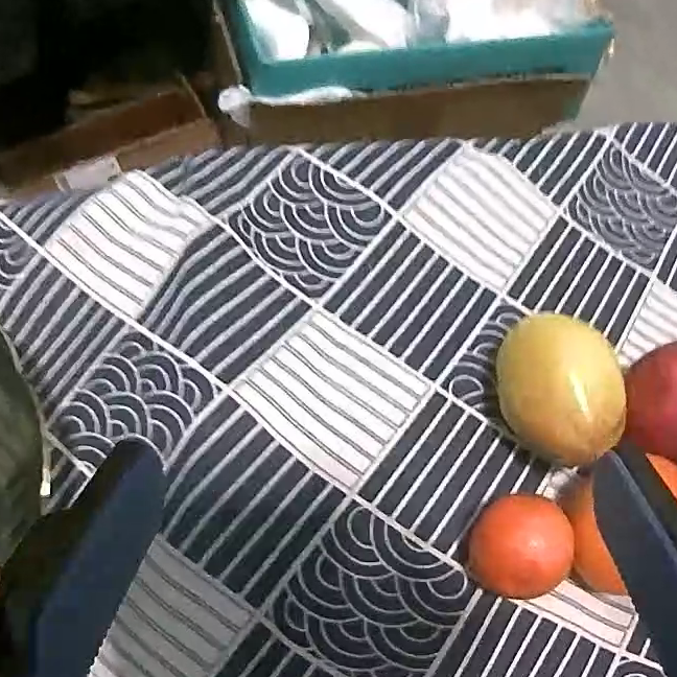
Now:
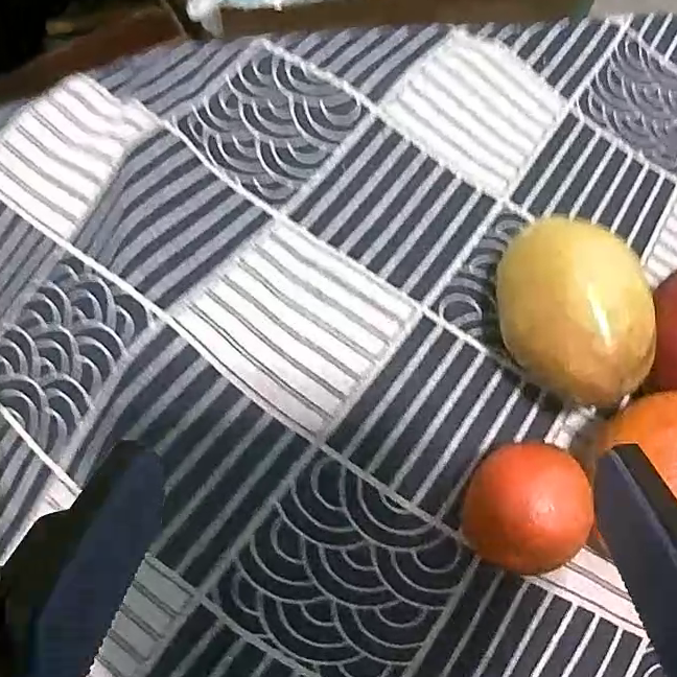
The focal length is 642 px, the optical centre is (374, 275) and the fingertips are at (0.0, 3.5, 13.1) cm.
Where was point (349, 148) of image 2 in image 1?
[374, 248]
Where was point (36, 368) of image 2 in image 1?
[108, 427]
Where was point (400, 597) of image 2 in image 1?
[419, 618]
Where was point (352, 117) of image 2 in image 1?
[377, 221]
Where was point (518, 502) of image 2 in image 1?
[513, 541]
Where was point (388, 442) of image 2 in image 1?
[407, 494]
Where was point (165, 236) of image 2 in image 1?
[222, 320]
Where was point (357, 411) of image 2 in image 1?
[383, 468]
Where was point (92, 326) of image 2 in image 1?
[162, 394]
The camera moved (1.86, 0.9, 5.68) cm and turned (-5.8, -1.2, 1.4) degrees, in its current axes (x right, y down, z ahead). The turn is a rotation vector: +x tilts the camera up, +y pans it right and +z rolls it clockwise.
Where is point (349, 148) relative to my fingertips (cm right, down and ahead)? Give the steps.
Same point in image 1: (374, 248)
Lens distortion: small
With the camera's turn undone = (374, 248) rotated by (5.8, 1.2, -1.4) degrees = (386, 182)
Parallax in x = 386 - 349 = 37 px
Pixels from centre = 386 - 374 = 12 px
Depth = (focal length * move right - pixels from centre * move ahead) / parallax = (642 * 1.86 - 12 * 5.68) / 37 = (1194.12 - 68.16) / 37 = 1125.96 / 37 = 30.4 cm
Right of the camera = (x - centre x) * depth / focal length = (349 - 374) * 30.4 / 642 = -1.2 cm
Down from the camera = (y - centre y) * depth / focal length = (148 - 275) * 30.4 / 642 = -6.0 cm
From the fingertips = (right, down, depth) - fingertips = (-1.2, -6.0, 30.4) - (0.0, 3.5, 13.1) = (-1.2, -9.5, 17.3) cm
Between the fingers? no
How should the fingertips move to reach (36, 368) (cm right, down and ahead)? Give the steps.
Same point in image 1: (108, 427)
Lens distortion: too large to triangulate
Estimated depth ≈ 23.3 cm
Right of the camera ≈ -13.8 cm
Down from the camera ≈ 3.8 cm
From the fingertips = (right, down, depth) - fingertips = (-13.8, 3.8, 23.3) - (0.0, 3.5, 13.1) = (-13.8, 0.3, 10.2) cm
Between the fingers? no
